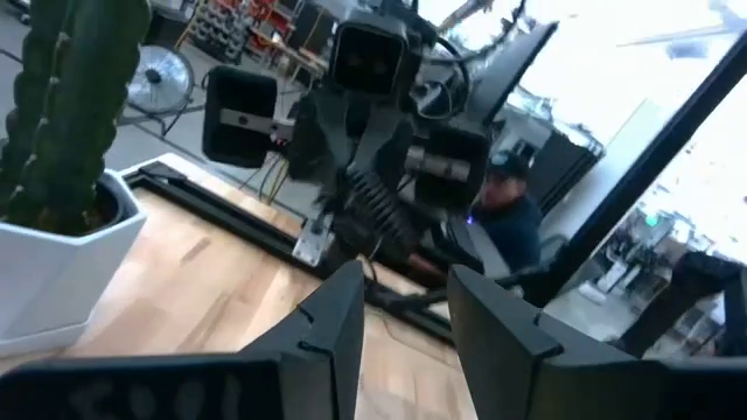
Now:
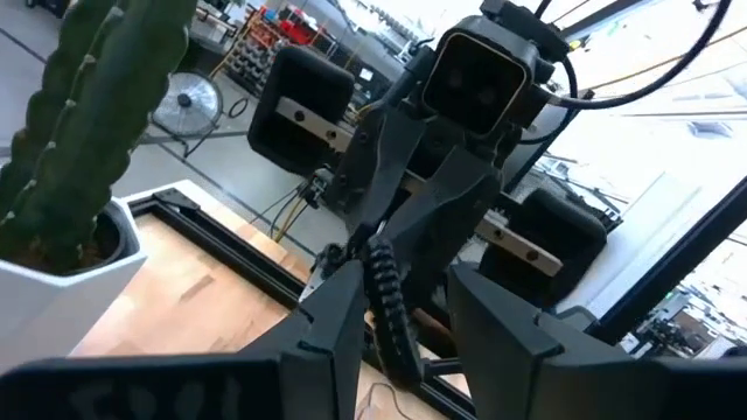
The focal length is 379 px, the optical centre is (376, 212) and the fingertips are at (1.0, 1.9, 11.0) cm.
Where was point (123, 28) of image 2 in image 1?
[89, 6]
